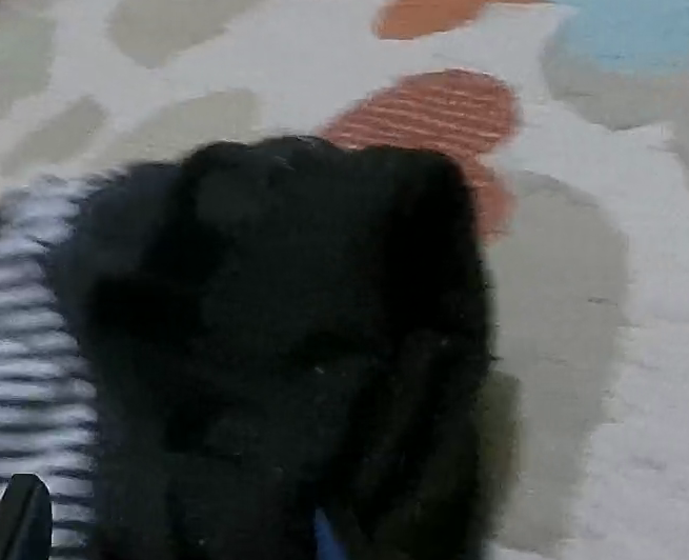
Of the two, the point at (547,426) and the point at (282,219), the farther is the point at (547,426).
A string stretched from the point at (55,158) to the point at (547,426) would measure 26.0 cm.
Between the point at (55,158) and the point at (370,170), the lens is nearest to the point at (370,170).
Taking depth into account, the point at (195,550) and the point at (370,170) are 7.4 cm apart.
